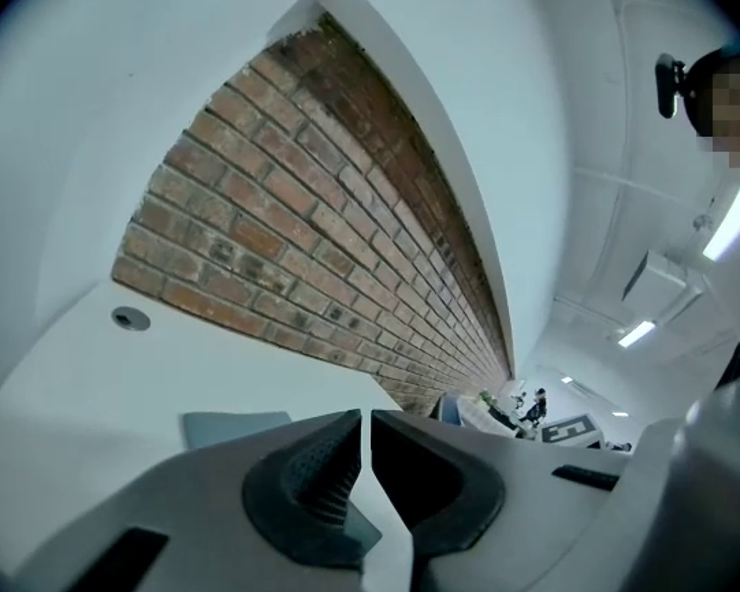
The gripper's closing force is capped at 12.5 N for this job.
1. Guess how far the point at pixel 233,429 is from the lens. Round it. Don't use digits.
Twenty centimetres
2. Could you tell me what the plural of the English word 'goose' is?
The plural of 'goose' is 'geese'.
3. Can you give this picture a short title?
Gripper beside a brick wall
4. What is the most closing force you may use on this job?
You may use at most 12.5 N of closing force.
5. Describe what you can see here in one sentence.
A gripper with dark fingertips is held over a white surface with a flat grey-green item on it, next to an exposed brick wall in a white room with bright ceiling lights.
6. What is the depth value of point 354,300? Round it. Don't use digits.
Sixty centimetres
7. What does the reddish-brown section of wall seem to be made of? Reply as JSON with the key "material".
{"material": "brick"}
